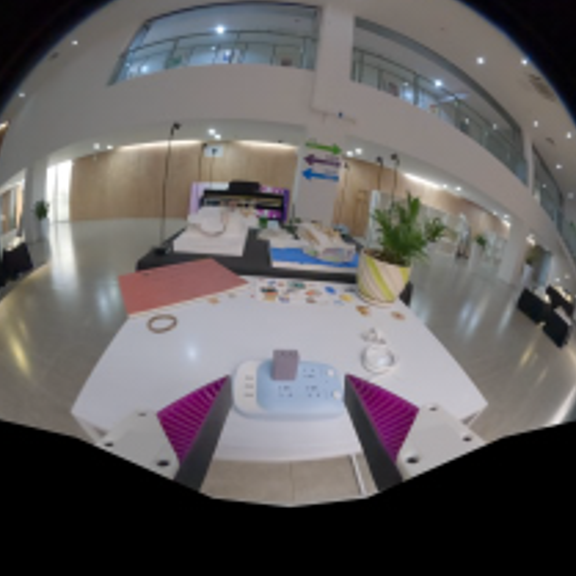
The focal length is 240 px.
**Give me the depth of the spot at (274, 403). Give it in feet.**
1.1 feet

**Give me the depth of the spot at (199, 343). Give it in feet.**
1.5 feet

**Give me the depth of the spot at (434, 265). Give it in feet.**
16.2 feet

